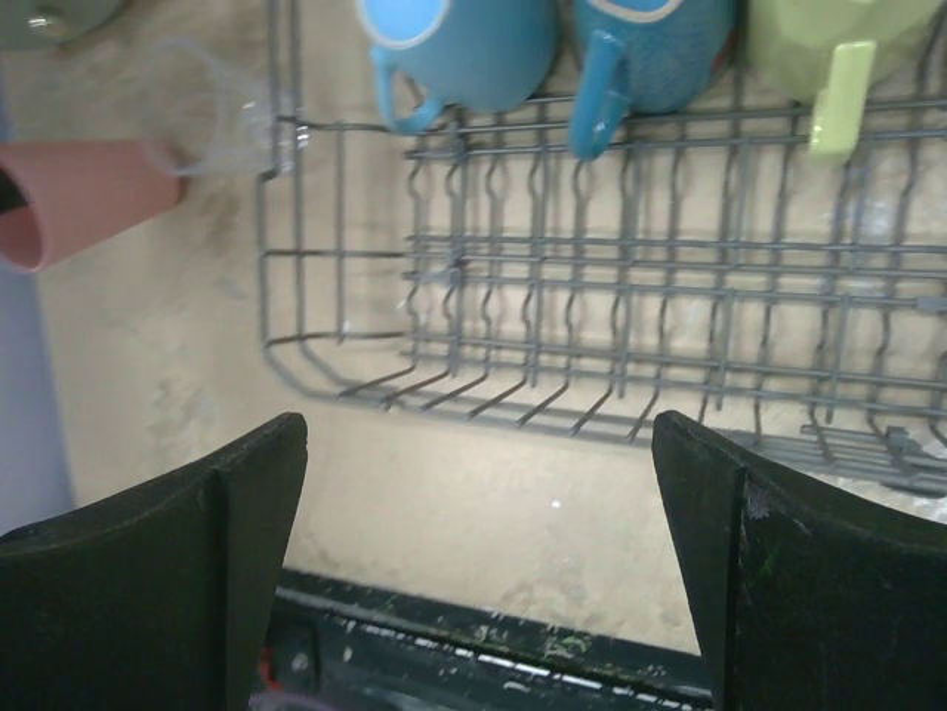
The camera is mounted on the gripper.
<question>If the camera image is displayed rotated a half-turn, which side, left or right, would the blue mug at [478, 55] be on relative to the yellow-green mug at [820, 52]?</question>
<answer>Right.</answer>
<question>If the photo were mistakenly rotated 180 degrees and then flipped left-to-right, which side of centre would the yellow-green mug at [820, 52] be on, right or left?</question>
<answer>Right.</answer>
